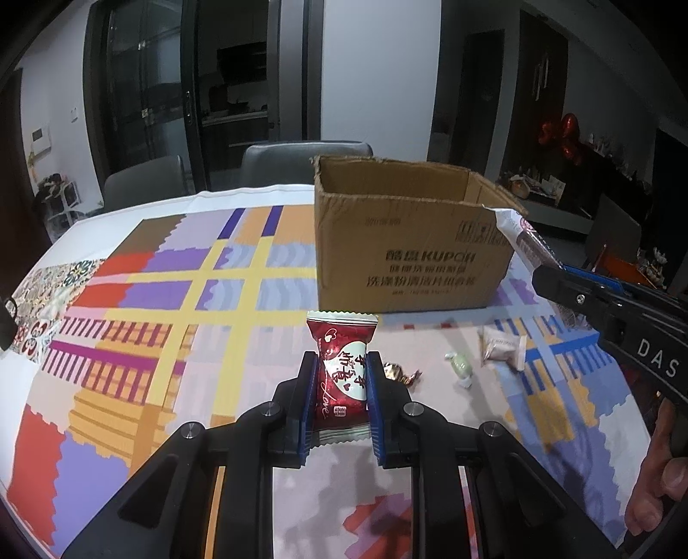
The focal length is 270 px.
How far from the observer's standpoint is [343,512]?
0.158 m

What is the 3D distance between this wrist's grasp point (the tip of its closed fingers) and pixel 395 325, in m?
0.190

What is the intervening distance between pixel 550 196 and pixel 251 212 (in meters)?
2.622

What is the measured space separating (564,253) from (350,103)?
240.5cm

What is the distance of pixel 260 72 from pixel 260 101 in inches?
16.61

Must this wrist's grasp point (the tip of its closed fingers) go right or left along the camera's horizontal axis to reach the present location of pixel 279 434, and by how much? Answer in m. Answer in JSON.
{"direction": "left", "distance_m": 0.018}

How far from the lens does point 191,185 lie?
1.392 meters

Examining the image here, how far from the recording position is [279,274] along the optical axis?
373 mm

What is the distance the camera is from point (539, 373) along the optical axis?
25.0 cm

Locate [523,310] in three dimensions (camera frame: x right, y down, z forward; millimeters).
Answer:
(276, 28, 331)

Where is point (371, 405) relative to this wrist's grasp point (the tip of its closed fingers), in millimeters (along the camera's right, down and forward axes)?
(11, 6, -41)

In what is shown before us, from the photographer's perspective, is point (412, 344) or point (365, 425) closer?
point (365, 425)

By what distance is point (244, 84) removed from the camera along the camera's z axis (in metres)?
2.495

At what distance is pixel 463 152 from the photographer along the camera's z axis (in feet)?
8.893

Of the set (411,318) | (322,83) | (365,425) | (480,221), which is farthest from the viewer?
(322,83)

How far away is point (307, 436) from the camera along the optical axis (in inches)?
2.95

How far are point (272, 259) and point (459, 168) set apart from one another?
31.8 cm

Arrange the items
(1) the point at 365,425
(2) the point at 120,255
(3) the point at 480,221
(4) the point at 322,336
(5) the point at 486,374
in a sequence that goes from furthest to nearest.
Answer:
(2) the point at 120,255, (5) the point at 486,374, (3) the point at 480,221, (4) the point at 322,336, (1) the point at 365,425

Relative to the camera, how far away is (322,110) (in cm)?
110.4

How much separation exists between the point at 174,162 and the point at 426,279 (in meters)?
0.851

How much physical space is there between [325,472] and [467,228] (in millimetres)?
262

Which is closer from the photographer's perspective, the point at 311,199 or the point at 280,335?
the point at 280,335

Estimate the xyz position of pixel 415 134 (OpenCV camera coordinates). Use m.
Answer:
(0.401, -0.849, 1.204)

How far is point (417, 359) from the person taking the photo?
0.897 feet

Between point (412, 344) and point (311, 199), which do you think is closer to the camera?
point (412, 344)

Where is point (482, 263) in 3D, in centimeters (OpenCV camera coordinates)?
(16.2, -3.3, 27.1)

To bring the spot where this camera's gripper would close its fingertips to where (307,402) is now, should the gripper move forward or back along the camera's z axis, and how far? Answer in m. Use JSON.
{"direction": "back", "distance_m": 0.045}
